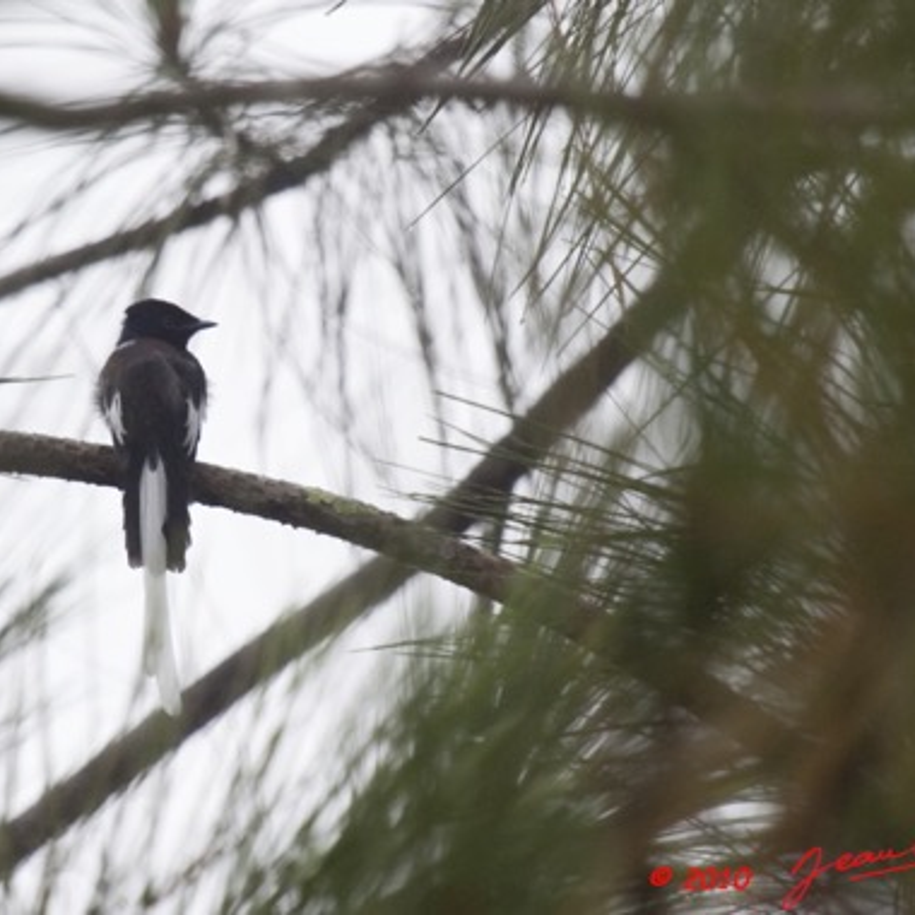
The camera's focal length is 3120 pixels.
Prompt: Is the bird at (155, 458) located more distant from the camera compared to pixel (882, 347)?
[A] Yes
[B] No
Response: [A] Yes

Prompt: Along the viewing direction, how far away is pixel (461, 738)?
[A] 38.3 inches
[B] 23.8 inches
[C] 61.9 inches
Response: [A] 38.3 inches

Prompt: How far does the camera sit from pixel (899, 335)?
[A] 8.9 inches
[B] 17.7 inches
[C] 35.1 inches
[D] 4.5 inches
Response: [C] 35.1 inches

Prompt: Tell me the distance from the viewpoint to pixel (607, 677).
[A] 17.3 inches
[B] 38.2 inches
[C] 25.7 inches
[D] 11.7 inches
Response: [B] 38.2 inches

